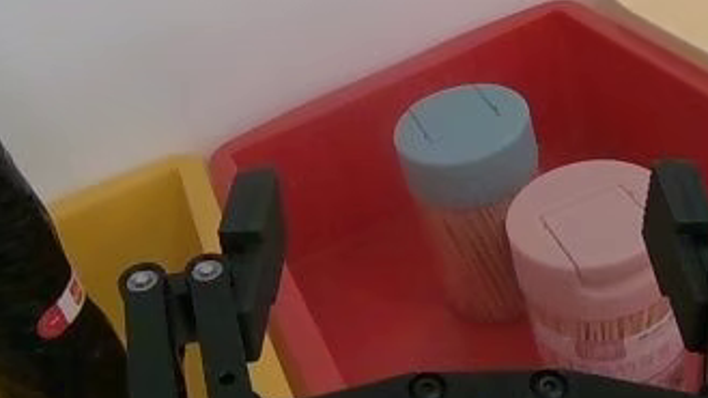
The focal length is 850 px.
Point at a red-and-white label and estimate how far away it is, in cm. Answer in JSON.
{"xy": [63, 310], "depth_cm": 28.0}
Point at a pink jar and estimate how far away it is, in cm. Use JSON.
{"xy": [575, 224], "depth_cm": 25.3}
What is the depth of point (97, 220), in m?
0.348
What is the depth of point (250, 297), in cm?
15.1
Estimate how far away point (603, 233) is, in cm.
24.7
